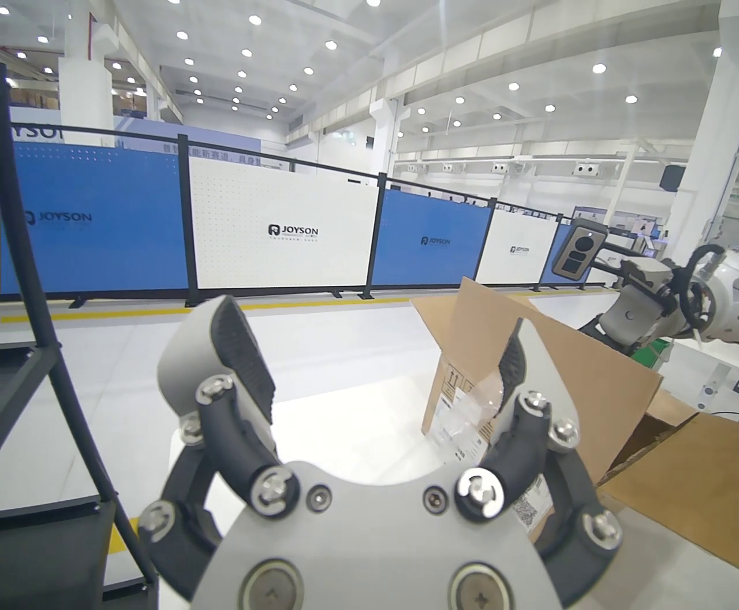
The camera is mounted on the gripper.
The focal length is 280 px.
The estimated depth of the point at column 528, row 92 from the camera is 7.5 meters.
For the point at column 378, row 60 versus the point at column 594, row 67, the deeper object is the point at column 378, row 60.
Of the point at column 159, row 333 and the point at column 131, row 406, the more remote from the camera is the point at column 159, row 333.
The estimated depth of the point at column 542, row 156 from the camera is 7.8 meters.
From the lens, the point at column 621, row 497 is about 0.2 meters away.
